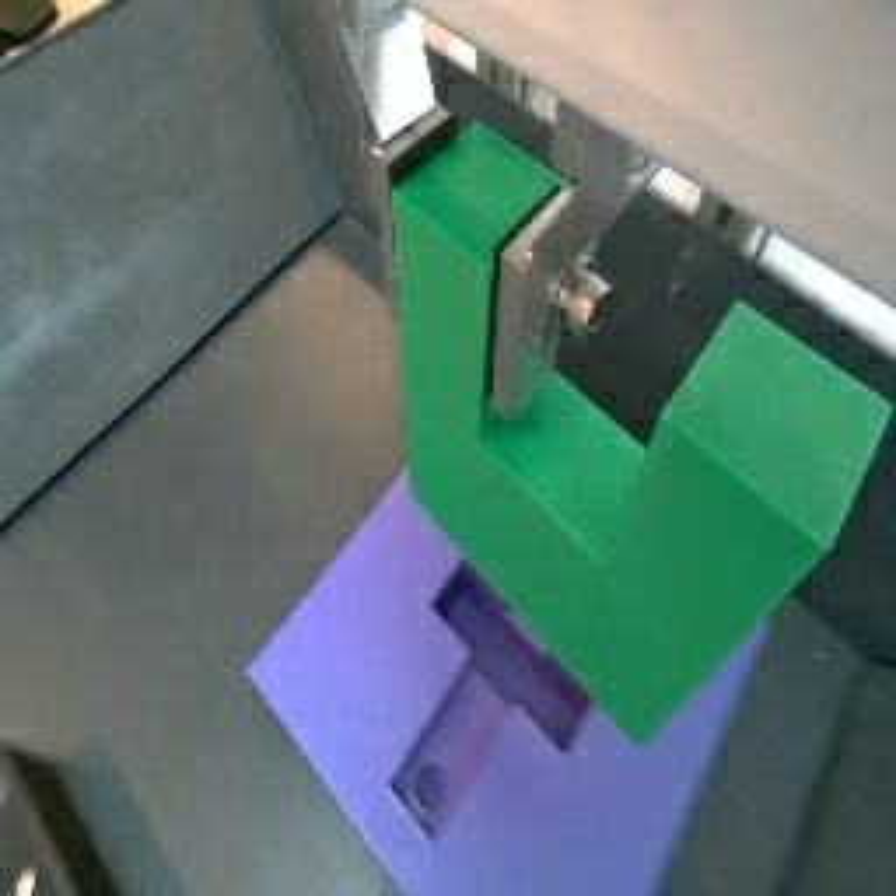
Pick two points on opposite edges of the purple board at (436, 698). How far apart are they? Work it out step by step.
Physical size ≈ 24.6 cm
Edge pixels: (282, 630), (686, 808)
Size in the image = √((686 − 282)² + (808 − 630)²) = 441 px
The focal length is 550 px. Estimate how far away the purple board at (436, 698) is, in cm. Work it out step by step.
Depth = focal length × physical size / size in the image = 550 × 24.6 / 441 = 30.7 cm
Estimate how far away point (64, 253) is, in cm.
44.1
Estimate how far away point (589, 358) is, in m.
0.458
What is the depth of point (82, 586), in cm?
40.8
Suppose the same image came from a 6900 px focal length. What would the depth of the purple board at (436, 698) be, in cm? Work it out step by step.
Depth = focal length × physical size / size in the image = 6900 × 24.6 / 441 = 384.9 cm
